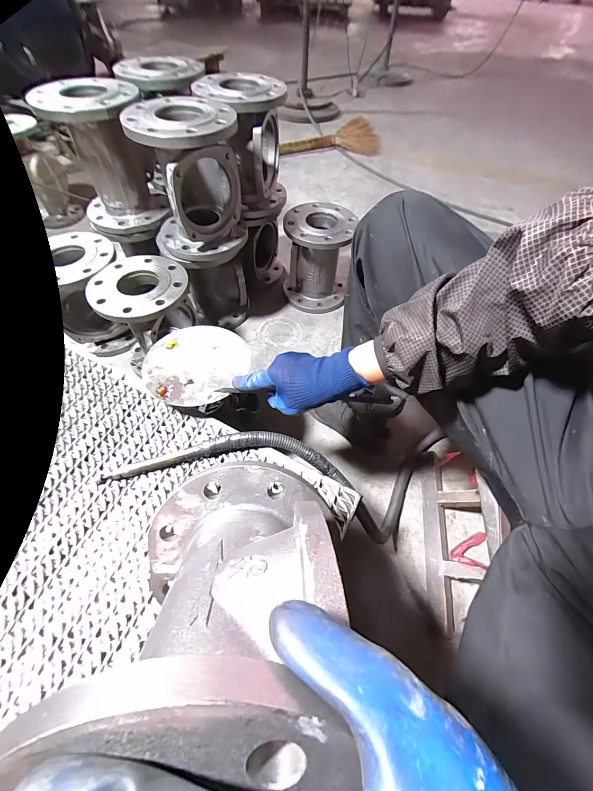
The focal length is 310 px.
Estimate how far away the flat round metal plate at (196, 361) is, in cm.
49.5
